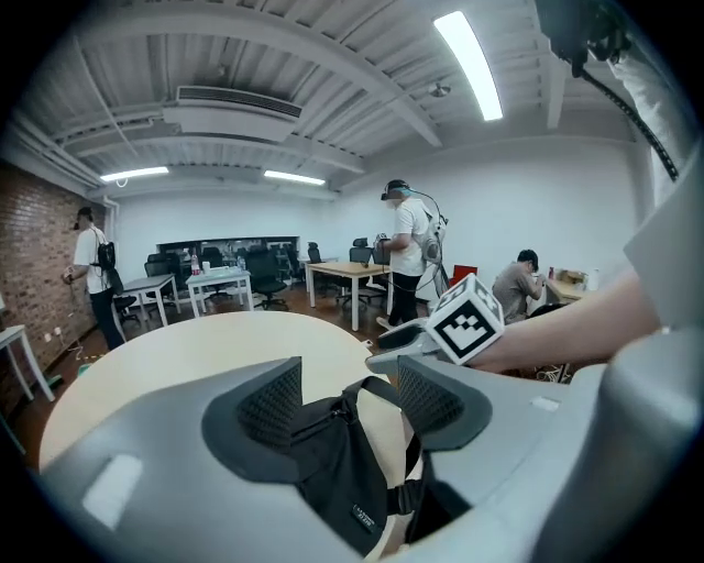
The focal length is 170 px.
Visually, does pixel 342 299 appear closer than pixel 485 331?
No

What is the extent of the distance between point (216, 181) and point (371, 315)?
3.745 meters

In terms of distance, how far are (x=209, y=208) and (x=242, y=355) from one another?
4099mm

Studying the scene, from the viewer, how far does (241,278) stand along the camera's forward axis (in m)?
1.816

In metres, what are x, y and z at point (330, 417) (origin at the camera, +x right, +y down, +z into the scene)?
(-0.029, 0.204, 0.195)

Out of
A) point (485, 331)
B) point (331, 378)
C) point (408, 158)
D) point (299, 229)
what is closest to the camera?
point (485, 331)

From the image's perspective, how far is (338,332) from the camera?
0.573 meters

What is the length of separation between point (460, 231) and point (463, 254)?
0.347 meters

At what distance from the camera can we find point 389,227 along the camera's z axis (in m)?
3.071

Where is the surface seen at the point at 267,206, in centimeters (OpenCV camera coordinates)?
(-207.6, -176.4, 370.3)

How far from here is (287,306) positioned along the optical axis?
2738mm

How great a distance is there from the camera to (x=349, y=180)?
3.567m

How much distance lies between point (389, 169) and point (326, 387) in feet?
11.352

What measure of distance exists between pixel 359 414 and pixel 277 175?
3.269 meters

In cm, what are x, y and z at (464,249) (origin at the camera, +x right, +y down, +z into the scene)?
(168.3, -40.8, 215.0)

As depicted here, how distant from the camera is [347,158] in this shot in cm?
281.6

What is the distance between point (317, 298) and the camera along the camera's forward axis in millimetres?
3203

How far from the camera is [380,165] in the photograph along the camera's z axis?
2.857 m

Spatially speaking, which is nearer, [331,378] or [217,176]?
[331,378]

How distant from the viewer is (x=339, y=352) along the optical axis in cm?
46.4

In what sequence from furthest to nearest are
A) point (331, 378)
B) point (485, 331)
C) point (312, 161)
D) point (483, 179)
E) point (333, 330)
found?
point (312, 161), point (483, 179), point (333, 330), point (331, 378), point (485, 331)

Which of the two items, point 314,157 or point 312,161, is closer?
point 314,157

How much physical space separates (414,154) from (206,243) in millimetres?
4561
